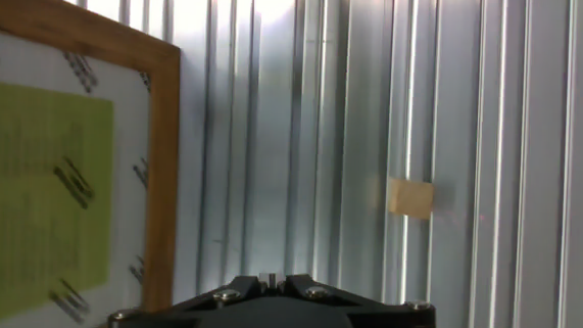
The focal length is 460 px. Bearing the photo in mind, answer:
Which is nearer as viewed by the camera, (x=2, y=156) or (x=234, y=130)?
(x=2, y=156)

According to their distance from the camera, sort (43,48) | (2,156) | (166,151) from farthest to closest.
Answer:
(166,151) > (43,48) > (2,156)

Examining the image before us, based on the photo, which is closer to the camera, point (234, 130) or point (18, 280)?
point (18, 280)

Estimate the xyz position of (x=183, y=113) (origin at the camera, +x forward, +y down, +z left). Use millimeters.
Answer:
(420, -46, 99)

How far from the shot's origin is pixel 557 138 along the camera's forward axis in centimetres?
41.6

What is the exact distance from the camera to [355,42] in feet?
1.367

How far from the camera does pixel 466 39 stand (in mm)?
415

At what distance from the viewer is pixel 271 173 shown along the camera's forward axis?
1.380 ft

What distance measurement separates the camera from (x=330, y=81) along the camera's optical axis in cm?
41.8

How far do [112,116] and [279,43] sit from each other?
16.0cm

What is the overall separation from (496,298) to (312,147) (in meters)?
0.211

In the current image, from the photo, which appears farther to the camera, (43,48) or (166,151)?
(166,151)

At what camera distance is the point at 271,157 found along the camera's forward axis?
42.0 cm

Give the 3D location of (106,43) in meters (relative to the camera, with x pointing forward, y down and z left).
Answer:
(0.334, -0.088, 0.135)

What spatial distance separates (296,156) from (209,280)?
0.137 metres

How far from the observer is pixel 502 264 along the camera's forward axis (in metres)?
0.418

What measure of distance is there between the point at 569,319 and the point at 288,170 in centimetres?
28.1

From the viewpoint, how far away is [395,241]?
0.420 metres

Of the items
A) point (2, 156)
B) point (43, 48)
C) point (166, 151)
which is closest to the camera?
point (2, 156)

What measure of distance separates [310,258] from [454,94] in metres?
0.196

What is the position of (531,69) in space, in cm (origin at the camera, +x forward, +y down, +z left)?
(41.5, -8.3, -21.3)

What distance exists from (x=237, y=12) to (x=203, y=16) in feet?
0.102

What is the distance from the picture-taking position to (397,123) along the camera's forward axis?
16.43 inches
